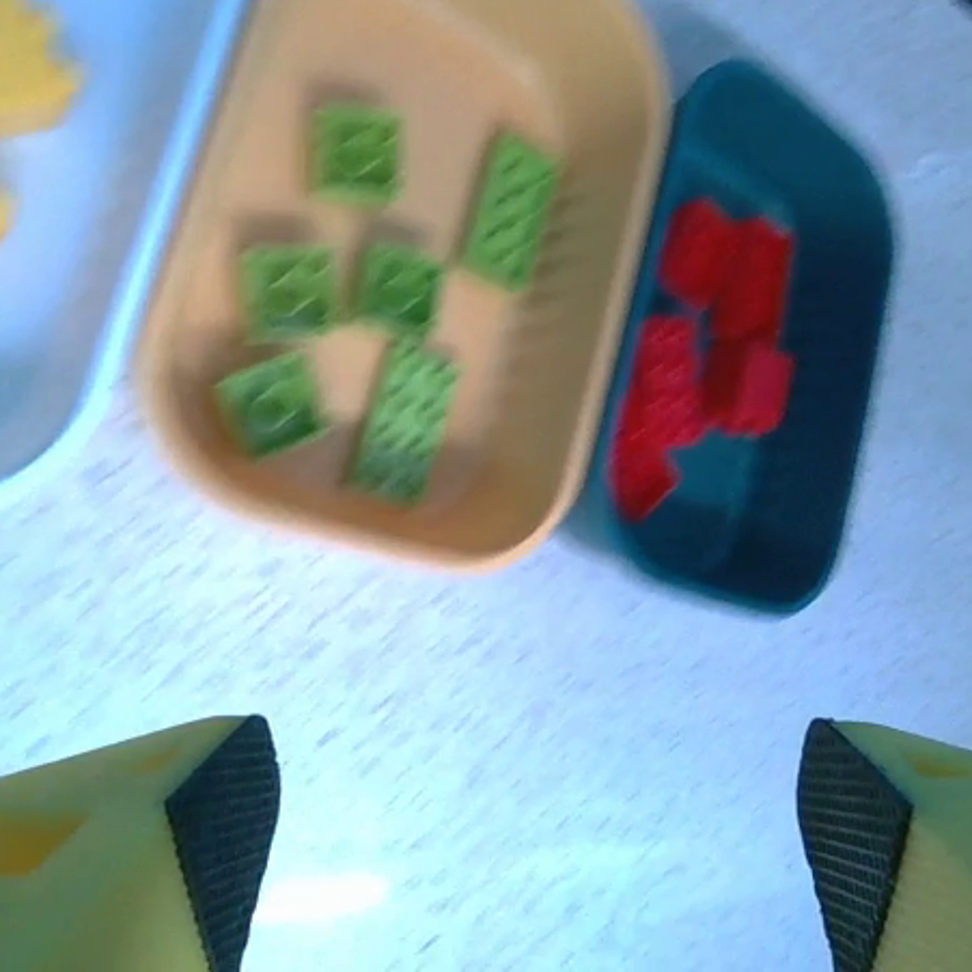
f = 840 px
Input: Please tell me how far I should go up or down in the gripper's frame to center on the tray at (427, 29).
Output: up by 2.9 inches
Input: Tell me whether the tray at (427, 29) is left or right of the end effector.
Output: left
